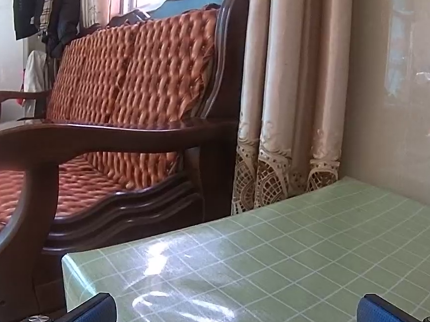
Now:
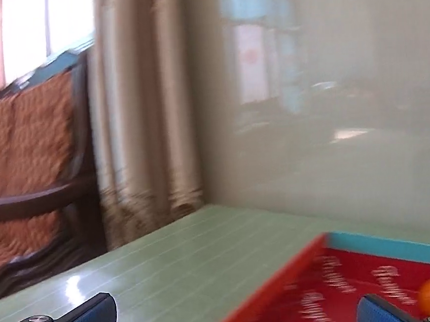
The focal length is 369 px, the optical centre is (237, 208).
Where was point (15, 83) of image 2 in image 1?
[136, 12]
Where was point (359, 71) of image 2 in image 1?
out of view
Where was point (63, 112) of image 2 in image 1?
[199, 49]
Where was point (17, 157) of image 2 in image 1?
[133, 86]
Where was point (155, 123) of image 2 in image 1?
[309, 82]
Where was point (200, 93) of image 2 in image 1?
[358, 63]
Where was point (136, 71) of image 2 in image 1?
[300, 24]
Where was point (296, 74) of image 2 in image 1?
out of view
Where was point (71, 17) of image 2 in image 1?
out of view
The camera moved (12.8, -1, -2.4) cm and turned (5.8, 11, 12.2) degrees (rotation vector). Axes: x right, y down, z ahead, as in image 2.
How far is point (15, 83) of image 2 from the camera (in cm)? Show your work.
In image 1: (136, 12)
Lens distortion: too large to triangulate
Depth ≈ 120.4 cm
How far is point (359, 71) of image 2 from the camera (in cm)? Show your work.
In image 1: out of view, so can't triangulate
Depth ≈ 55.5 cm
